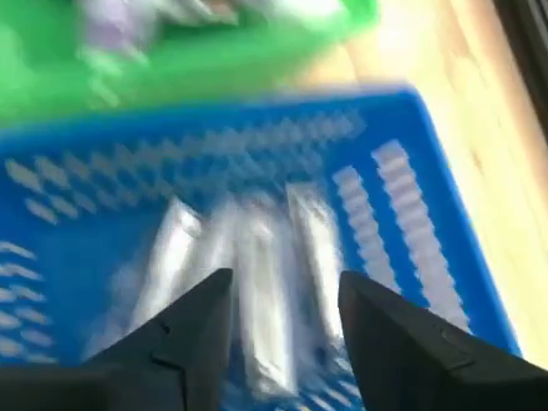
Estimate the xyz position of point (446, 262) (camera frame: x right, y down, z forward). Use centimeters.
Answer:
(6.2, 2.0, 14.8)

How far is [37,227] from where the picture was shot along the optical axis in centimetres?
12.8

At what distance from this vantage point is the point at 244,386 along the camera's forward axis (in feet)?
0.48

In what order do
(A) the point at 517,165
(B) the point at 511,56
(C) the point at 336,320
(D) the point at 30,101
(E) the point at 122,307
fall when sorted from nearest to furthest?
(D) the point at 30,101 → (E) the point at 122,307 → (C) the point at 336,320 → (A) the point at 517,165 → (B) the point at 511,56

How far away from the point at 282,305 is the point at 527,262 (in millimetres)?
157

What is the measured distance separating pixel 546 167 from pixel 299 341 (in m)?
0.20

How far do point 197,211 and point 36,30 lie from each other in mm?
97

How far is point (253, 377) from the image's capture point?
146mm

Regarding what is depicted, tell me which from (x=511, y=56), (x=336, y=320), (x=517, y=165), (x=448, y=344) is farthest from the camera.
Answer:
(x=511, y=56)

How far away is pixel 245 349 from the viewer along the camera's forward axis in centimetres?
14.8

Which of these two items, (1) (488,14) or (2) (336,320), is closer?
(2) (336,320)

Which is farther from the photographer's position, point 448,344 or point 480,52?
point 480,52

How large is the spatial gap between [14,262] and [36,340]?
2.4 centimetres

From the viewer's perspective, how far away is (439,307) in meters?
0.15

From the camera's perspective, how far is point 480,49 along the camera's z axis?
0.867ft

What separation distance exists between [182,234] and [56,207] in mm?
42

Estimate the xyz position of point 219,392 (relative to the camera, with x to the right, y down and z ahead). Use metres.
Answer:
(-0.012, 0.040, 0.085)

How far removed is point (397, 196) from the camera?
16.0 cm

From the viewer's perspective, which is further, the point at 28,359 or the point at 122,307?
the point at 122,307

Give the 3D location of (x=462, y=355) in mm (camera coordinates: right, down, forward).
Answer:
(30, 24, 66)

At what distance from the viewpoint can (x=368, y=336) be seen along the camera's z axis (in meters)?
0.10

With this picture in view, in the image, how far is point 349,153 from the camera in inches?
6.70

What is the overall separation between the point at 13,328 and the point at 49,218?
0.126 feet
